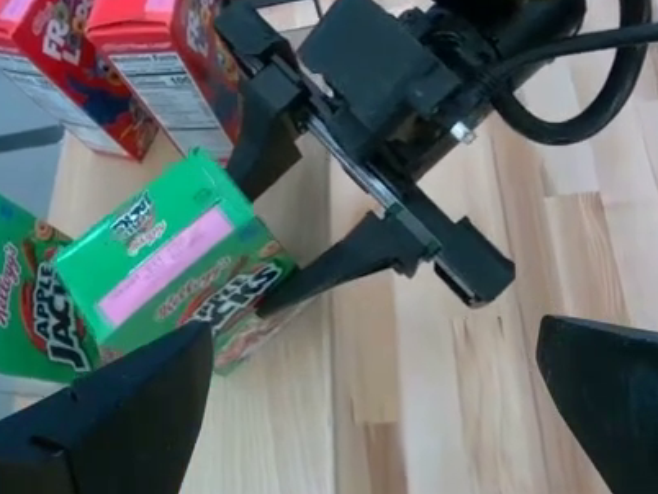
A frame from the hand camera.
Q: fingertip offset to the red box @ (27, 8) in gripper frame? No need to be exact. Reply in plain English.
=> Should be 16 centimeters left, 8 centimeters up and 20 centimeters forward.
How far does the hand need to go straight ahead to be even with the green cereal box @ (179, 262)? No need to be exact. Reply in plain English.
=> The green cereal box @ (179, 262) is 8 centimeters ahead.
lateral delta fingertips to the green cereal box @ (179, 262)
No need to be exact. Reply in plain English.
=> For the green cereal box @ (179, 262): 6 centimeters left.
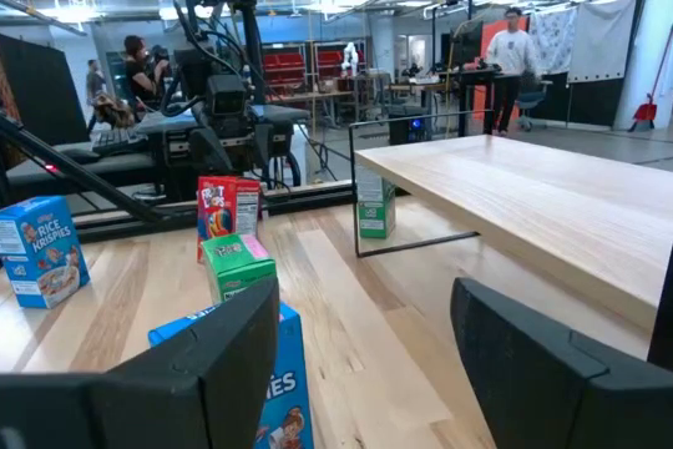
How far does the hand need to go straight ahead to be even with the green box @ (241, 263)? No need to be exact. Reply in plain English.
=> The green box @ (241, 263) is 17 centimeters ahead.
lateral delta fingertips to the green box @ (241, 263)
No need to be exact. Reply in plain English.
=> For the green box @ (241, 263): 8 centimeters left.
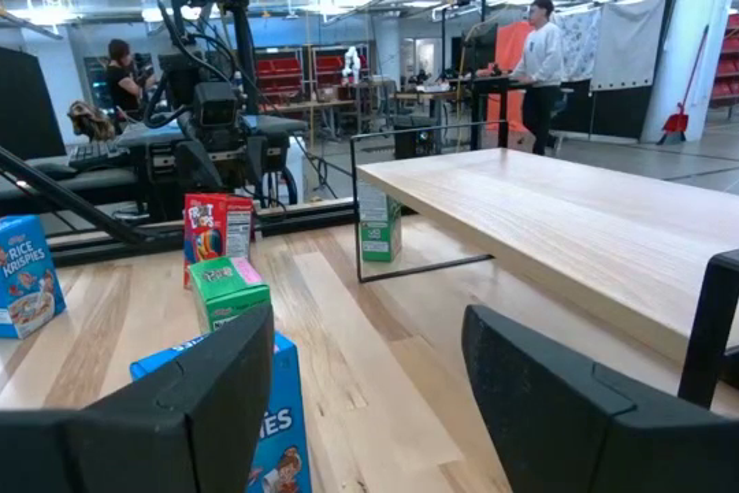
How far does the hand need to go straight ahead to be even with the green box @ (231, 289)? No need to be exact. Reply in plain English.
=> The green box @ (231, 289) is 17 centimeters ahead.
lateral delta fingertips to the green box @ (231, 289)
No need to be exact. Reply in plain English.
=> For the green box @ (231, 289): 8 centimeters left.
